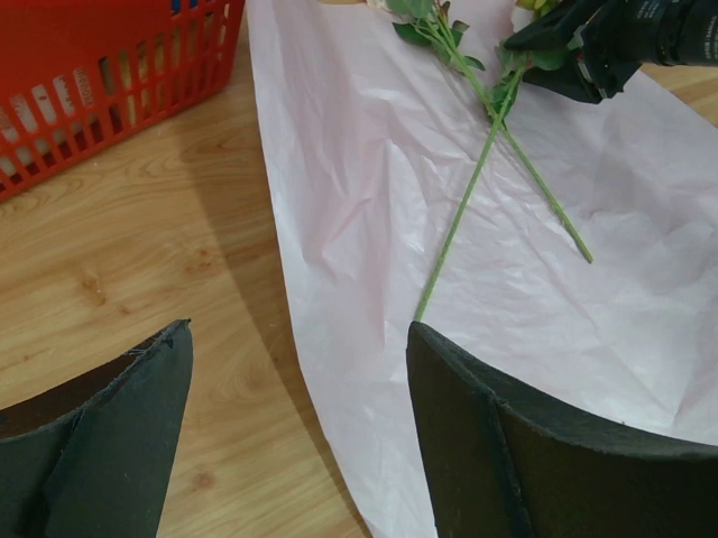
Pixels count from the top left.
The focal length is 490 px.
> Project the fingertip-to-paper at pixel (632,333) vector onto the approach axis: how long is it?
Around 0.147 m
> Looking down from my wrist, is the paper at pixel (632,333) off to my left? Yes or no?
No
